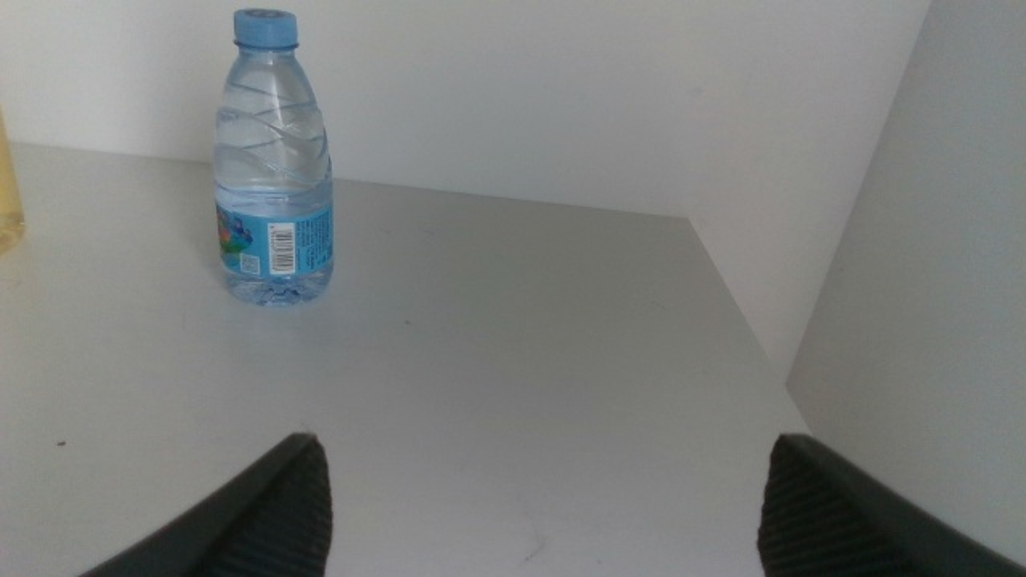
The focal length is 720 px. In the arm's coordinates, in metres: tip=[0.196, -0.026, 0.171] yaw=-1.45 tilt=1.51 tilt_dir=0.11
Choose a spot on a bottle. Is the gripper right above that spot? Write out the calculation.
Bottle: pixel (273, 161)
Where the gripper would land: below the picture
Offset right in the picture ≈ -0.137 m
Offset up in the picture ≈ 0.302 m
Picture right, in the arm's axes = (cos(yaw), sin(yaw)) = (cos(-1.45), sin(-1.45)) = (0.121, -0.993)
Picture up, in the arm's axes = (-sin(yaw), cos(yaw)) = (0.993, 0.121)
Move = offset right × picture right + offset up × picture up = -0.137 × (0.121, -0.993) + 0.302 × (0.993, 0.121) = (0.283, 0.173) m
New position = tip + move = (0.196, -0.026) + (0.283, 0.173) = (0.479, 0.147) m
Distance to move = √(0.283² + 0.173²) = 0.332 m
Lined up (within 0.02 m)? 0.332 ≥ 0.02, so no
